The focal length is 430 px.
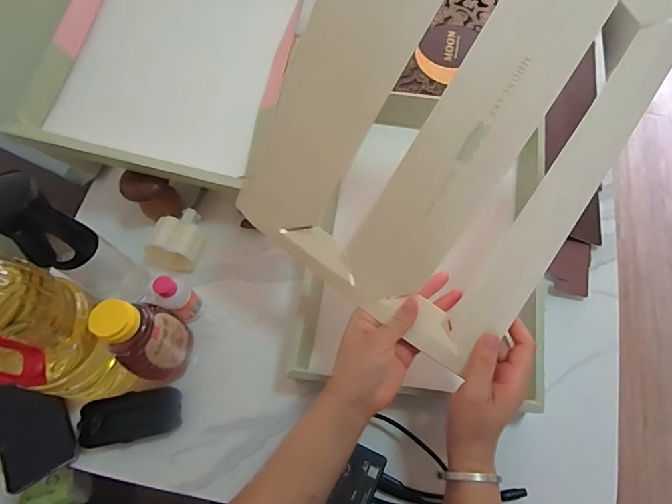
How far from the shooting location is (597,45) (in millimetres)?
326

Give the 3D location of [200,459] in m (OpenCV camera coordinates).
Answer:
(-0.155, 0.240, 0.515)

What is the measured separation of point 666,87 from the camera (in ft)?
5.466

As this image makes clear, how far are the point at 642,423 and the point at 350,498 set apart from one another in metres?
1.129

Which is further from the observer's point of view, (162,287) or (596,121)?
(162,287)

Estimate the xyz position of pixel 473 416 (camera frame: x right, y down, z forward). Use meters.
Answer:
(0.124, 0.148, 0.380)

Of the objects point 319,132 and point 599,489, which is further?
point 599,489

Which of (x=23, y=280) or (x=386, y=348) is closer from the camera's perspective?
(x=386, y=348)

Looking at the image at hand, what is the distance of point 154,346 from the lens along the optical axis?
1.581 feet

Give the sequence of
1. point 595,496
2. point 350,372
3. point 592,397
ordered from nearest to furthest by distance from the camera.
point 350,372 < point 595,496 < point 592,397

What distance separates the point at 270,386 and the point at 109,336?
0.649ft

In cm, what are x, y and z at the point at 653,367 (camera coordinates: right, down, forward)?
(93.1, 34.0, 119.3)

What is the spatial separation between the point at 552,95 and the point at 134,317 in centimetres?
43.6

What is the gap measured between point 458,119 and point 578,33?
0.110 meters

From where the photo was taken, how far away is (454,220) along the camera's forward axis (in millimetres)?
375

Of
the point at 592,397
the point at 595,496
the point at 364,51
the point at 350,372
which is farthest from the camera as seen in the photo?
the point at 592,397

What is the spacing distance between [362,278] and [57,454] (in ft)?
1.370

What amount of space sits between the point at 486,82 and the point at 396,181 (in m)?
0.105

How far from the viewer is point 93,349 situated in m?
0.477

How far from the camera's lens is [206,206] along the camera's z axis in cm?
66.4

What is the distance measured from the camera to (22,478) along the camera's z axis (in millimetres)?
521

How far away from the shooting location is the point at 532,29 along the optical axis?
0.314m

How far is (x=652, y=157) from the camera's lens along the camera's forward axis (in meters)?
1.537
